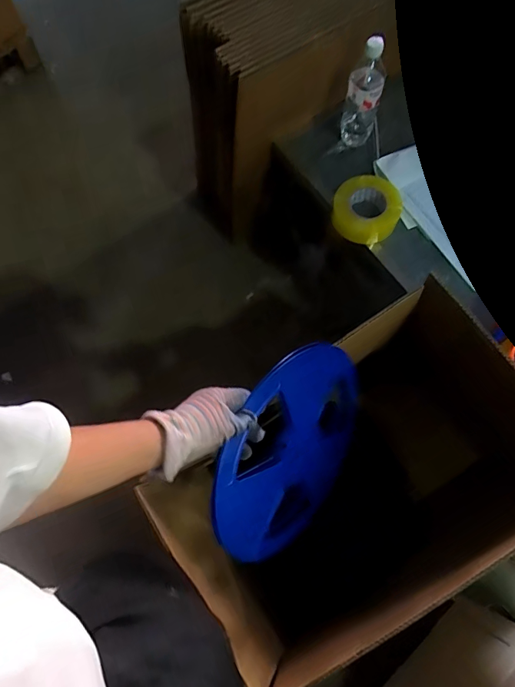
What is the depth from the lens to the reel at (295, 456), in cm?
61.0
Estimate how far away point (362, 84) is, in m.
0.851
